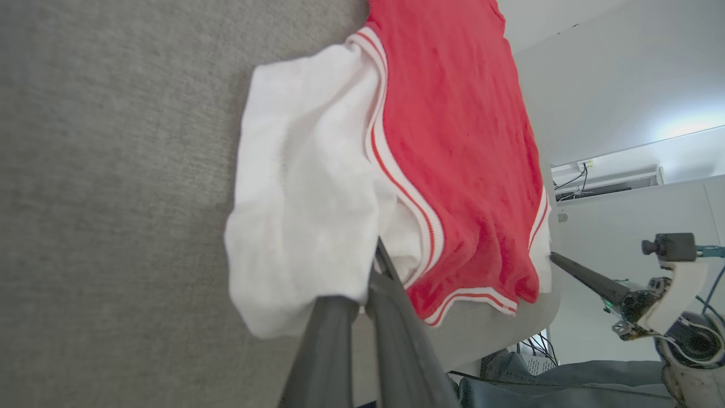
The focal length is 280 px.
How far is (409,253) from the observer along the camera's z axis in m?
0.141

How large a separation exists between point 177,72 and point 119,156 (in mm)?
36

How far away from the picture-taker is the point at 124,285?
8.7 centimetres

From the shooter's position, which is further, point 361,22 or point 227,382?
point 361,22

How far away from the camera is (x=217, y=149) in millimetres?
108

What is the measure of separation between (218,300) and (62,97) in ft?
0.270

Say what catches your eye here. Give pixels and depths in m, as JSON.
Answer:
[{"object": "sleeve", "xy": [306, 198], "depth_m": 0.112}]

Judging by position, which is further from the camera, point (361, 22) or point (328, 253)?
point (361, 22)

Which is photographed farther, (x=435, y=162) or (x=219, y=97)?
(x=435, y=162)

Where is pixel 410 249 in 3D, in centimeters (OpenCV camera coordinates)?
(2.5, 2.7, 14.1)

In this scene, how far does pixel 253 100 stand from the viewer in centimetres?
11.0

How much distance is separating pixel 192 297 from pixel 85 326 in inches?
1.17

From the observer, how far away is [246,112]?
0.108 metres

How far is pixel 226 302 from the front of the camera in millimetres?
106

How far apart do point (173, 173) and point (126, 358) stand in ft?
0.203

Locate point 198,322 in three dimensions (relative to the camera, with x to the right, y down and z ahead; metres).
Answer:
(-0.059, 0.046, 0.100)

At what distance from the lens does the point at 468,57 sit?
0.711ft

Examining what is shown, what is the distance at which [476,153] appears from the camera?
0.219m
